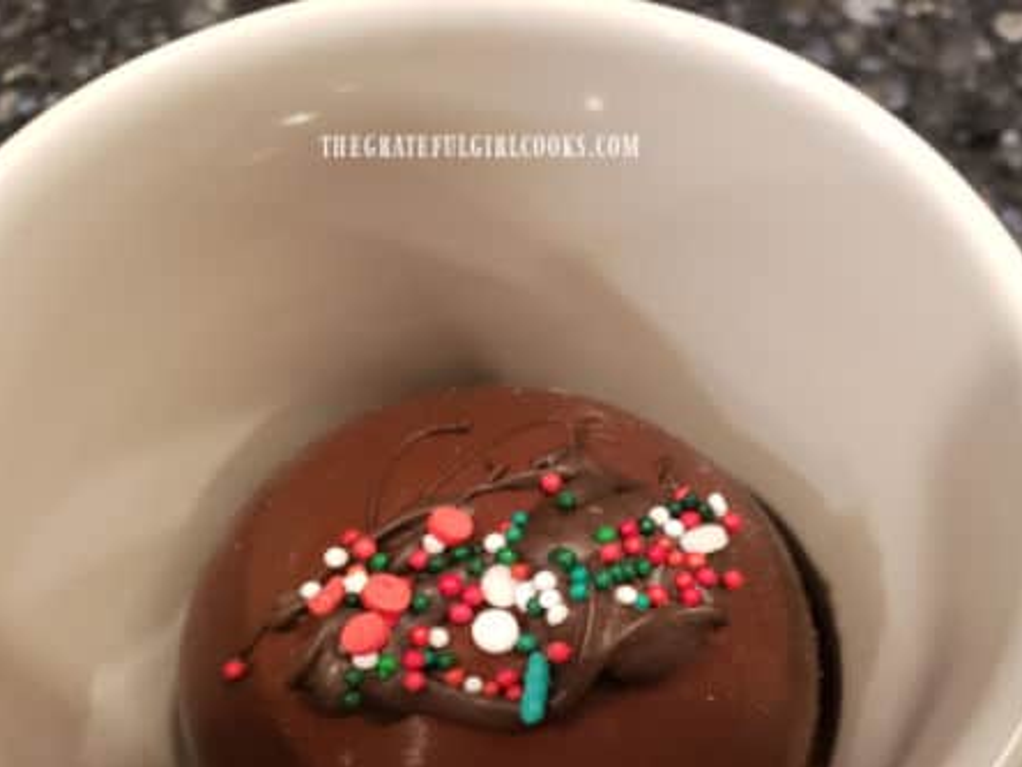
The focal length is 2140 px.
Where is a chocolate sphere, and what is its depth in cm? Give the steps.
Position in the image: (525, 701)
Edges: (185, 650), (829, 724)
Size in the image = sqrt((829 - 185)^2 + (724 - 650)^2) = 648 px
Actual size ≈ 6.0 cm
Distance = focal length * actual size / size in the image = 2140 * 6.0 / 648 = 19.8 cm
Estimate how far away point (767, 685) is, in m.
0.202
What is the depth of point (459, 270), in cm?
22.4
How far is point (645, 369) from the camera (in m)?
0.228
